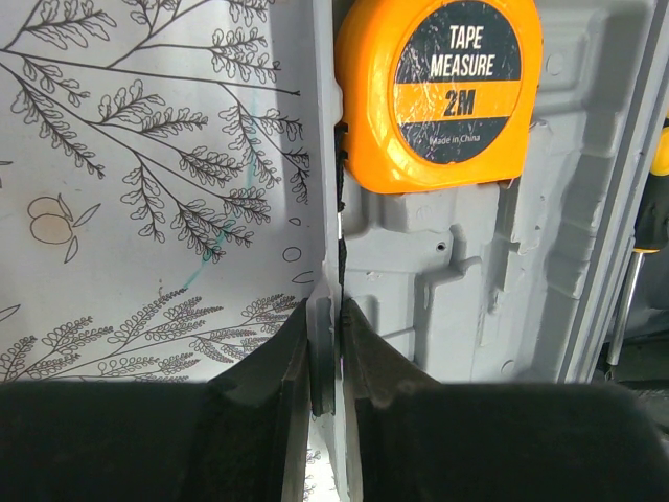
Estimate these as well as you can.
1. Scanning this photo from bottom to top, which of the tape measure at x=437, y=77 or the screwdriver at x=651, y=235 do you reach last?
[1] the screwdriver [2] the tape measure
2
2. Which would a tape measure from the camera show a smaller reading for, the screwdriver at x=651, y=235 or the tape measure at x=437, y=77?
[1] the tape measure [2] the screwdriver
1
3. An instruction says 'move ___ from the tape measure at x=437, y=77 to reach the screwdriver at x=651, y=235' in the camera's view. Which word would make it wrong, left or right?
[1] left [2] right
1
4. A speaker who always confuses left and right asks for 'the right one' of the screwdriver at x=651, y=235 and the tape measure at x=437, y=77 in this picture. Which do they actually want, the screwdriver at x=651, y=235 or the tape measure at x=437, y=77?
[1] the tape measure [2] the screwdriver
1
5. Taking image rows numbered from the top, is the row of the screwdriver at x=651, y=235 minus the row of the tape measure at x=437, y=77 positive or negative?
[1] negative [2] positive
2
